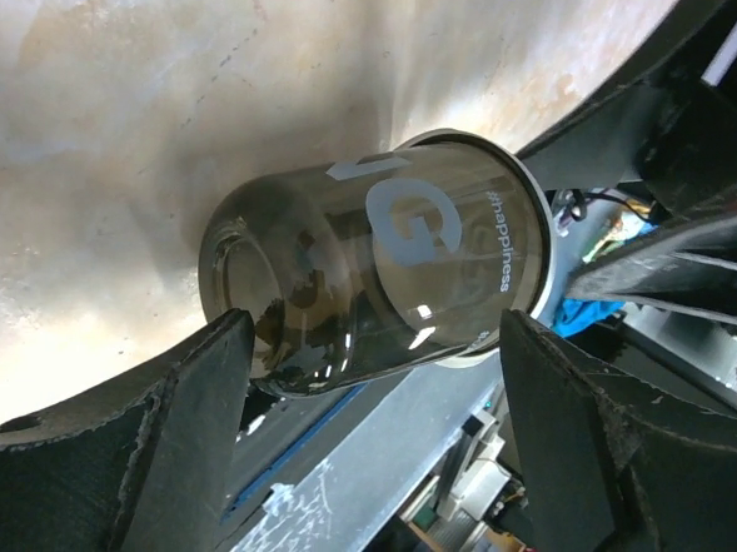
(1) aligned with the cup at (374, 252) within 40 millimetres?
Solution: yep
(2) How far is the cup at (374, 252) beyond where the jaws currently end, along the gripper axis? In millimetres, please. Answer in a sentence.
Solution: Moving straight along its axis, the tool tip reaches the level of the cup at (374, 252) after 9 millimetres.
